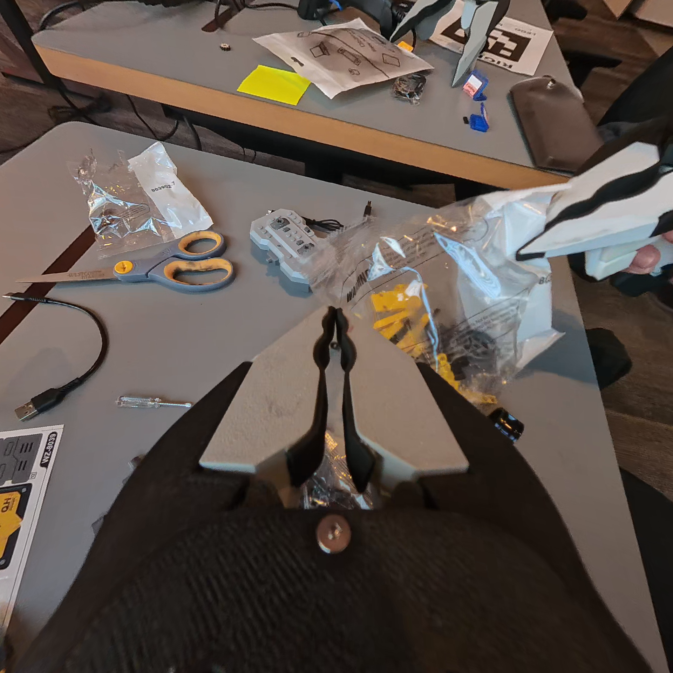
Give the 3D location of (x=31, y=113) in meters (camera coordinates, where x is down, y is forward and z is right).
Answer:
(-1.144, 1.448, -1.567)

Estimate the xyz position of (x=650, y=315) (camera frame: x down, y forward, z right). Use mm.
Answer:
(-97, 1296, 1439)

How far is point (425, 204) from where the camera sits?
1.502 metres

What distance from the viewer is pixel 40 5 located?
6.579 ft

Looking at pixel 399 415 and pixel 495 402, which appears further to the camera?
pixel 495 402

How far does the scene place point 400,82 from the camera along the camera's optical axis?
1.279 feet

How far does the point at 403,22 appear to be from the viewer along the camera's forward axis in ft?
1.431

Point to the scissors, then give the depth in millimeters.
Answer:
(175, 262), 303 millimeters

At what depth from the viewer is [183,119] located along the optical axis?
50.8cm

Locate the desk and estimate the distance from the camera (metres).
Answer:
[189, 346], 0.275 metres

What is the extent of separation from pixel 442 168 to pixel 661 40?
5945mm

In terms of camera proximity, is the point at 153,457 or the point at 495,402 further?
the point at 495,402

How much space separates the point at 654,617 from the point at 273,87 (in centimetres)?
64.1

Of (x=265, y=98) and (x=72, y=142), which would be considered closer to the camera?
(x=265, y=98)

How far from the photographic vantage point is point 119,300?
29.0 centimetres

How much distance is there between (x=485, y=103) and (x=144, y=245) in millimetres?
506

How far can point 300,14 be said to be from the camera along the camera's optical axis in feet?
1.587

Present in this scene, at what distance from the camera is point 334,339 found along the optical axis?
0.271 m

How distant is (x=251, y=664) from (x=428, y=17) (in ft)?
2.276
